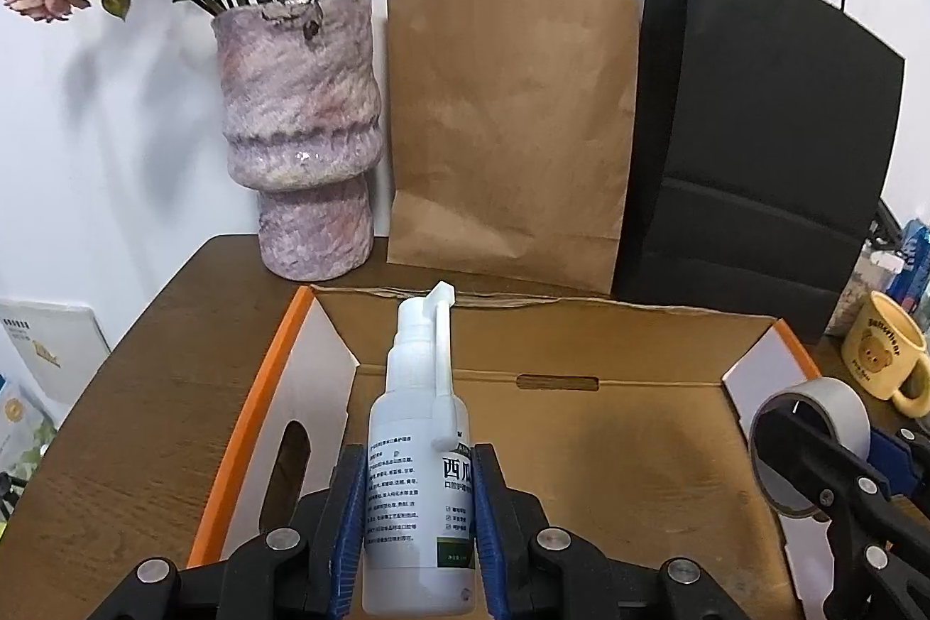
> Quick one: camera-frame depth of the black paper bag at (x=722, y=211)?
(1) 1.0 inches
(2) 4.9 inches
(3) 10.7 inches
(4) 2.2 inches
3
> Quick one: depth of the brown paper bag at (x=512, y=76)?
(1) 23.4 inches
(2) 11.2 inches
2
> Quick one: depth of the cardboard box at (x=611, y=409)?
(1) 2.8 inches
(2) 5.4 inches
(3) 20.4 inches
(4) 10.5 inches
4
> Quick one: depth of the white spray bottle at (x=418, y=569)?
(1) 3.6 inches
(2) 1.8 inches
1
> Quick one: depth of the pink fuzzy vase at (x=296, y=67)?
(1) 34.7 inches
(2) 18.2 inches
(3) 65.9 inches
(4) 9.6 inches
4
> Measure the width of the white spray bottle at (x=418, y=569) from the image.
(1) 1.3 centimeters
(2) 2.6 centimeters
2
